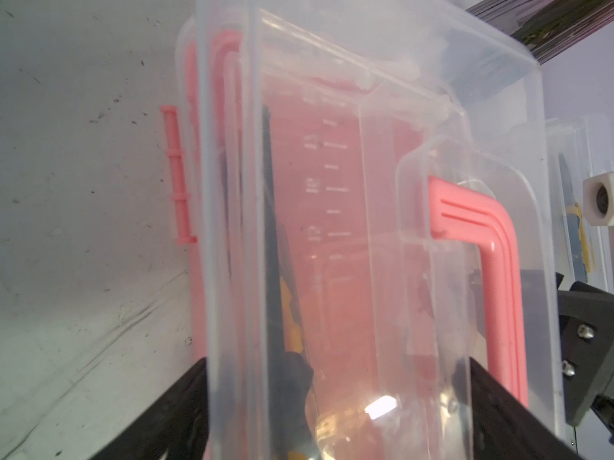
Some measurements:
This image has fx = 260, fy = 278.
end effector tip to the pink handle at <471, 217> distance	71 mm
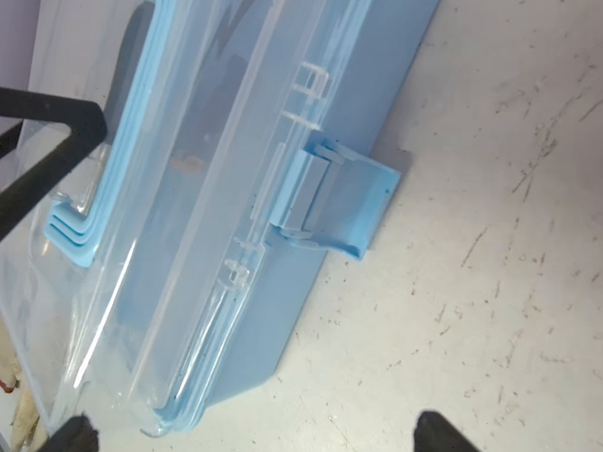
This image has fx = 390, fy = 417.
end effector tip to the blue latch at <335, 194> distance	111 mm
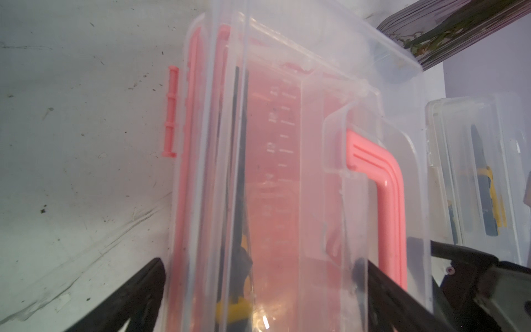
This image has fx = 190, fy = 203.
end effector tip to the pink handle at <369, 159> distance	75 mm
